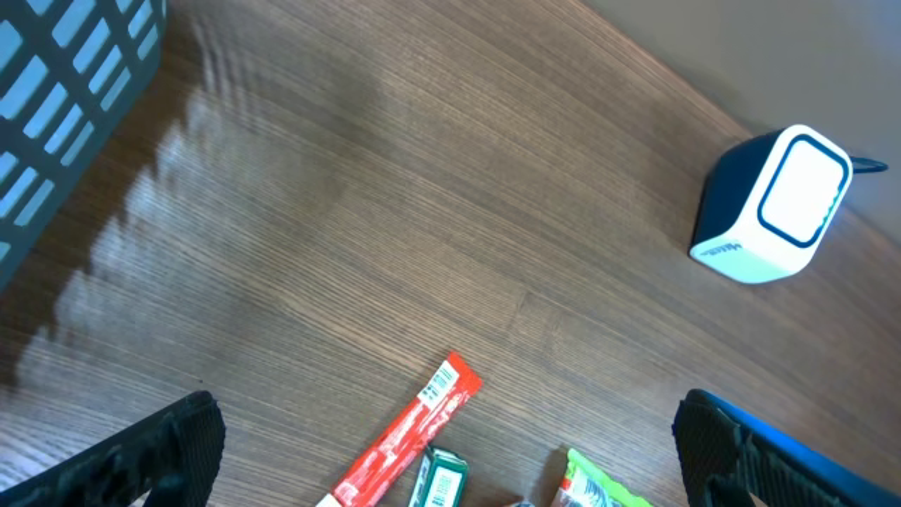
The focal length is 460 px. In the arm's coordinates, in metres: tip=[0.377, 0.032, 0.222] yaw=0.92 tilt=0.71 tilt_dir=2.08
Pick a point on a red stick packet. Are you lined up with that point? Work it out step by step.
Red stick packet: pixel (455, 382)
Spot straight below the gripper: (337, 362)
Error right in the picture ≈ 0.084 m
Error up in the picture ≈ -0.014 m
Picture right, in the arm's axes = (cos(yaw), sin(yaw)) = (cos(0.92), sin(0.92)) = (0.606, 0.796)
Picture up, in the arm's axes = (-sin(yaw), cos(yaw)) = (-0.796, 0.606)
Move = error right · picture right + error up · picture up = 0.084 · (0.606, 0.796) + (-0.014) · (-0.796, 0.606) = (0.062, 0.058) m
New position = tip + move = (0.377, 0.032) + (0.062, 0.058) = (0.439, 0.090) m
Distance to move = √(0.062² + 0.058²) = 0.085 m
Lined up (within 0.02 m)? 0.085 ≥ 0.02, so no
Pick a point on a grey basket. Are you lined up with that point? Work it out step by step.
Grey basket: pixel (79, 44)
Spot straight below the gripper: (337, 362)
Error right in the picture ≈ -0.130 m
Error up in the picture ≈ 0.141 m
Picture right, in the arm's axes = (cos(yaw), sin(yaw)) = (cos(0.92), sin(0.92)) = (0.606, 0.796)
Picture up, in the arm's axes = (-sin(yaw), cos(yaw)) = (-0.796, 0.606)
Move = error right · picture right + error up · picture up = -0.130 · (0.606, 0.796) + 0.141 · (-0.796, 0.606) = (-0.191, -0.018) m
New position = tip + move = (0.377, 0.032) + (-0.191, -0.018) = (0.186, 0.014) m
Distance to move = √((-0.191)² + (-0.018)²) = 0.192 m
Lined up (within 0.02 m)? 0.192 ≥ 0.02, so no
